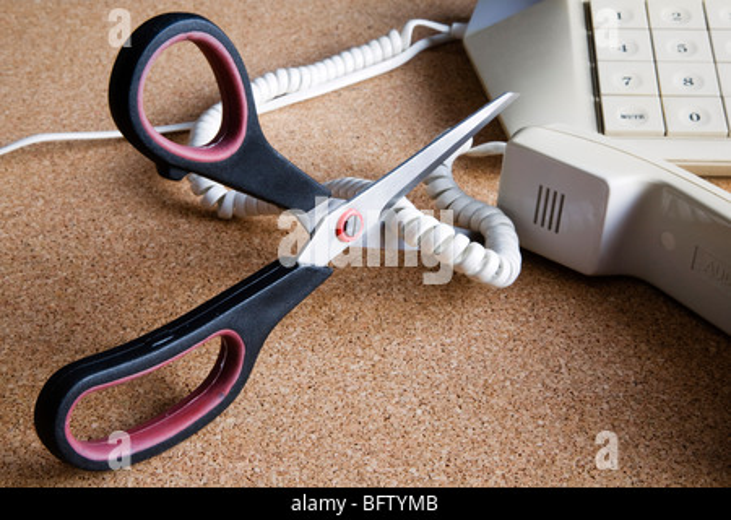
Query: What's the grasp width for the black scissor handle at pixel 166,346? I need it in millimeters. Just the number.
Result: 36
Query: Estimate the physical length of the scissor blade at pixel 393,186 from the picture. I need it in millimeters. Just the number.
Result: 105
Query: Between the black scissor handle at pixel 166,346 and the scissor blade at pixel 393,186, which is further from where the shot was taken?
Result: scissor blade
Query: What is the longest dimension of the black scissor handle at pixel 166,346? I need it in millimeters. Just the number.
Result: 116
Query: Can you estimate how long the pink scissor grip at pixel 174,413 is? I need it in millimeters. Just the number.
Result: 67
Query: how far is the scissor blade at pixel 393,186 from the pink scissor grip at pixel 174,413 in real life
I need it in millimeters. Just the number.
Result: 123
